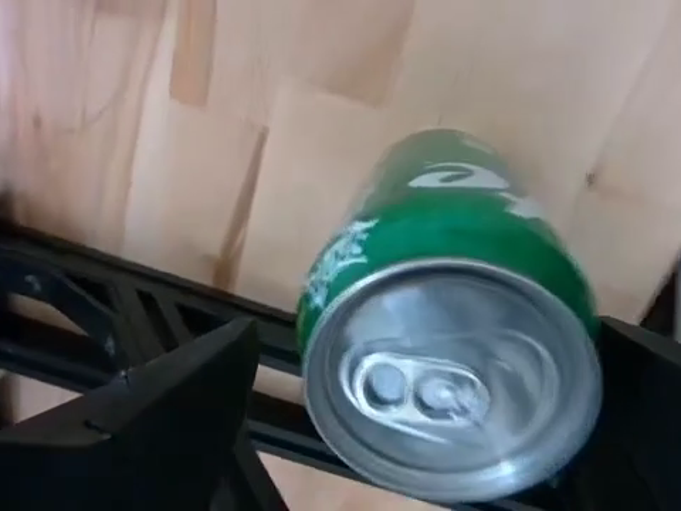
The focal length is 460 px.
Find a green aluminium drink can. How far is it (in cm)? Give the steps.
Position in the image: (447, 284)
Edges: (311, 416), (564, 250)
Apparent size = sqrt((564 - 311)^2 + (416 - 250)^2) = 303 px
Real size ≈ 5.7 cm
Depth = focal length * real size / apparent size = 460 * 5.7 / 303 = 8.7 cm
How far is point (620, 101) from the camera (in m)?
0.179
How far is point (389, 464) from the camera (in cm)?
9.0
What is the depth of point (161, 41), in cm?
18.1
